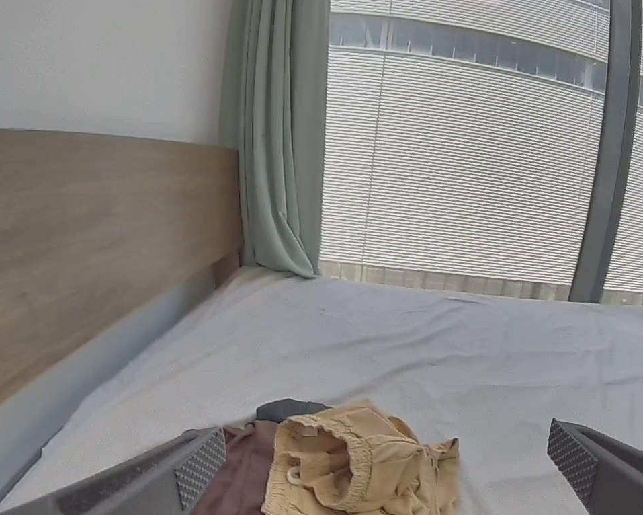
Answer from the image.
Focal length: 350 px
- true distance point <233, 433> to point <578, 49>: 1.936 m.
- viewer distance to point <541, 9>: 1.175 m.
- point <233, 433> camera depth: 0.502 m.
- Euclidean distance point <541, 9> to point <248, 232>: 1.653 m.
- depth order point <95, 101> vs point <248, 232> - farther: Point <248, 232>.
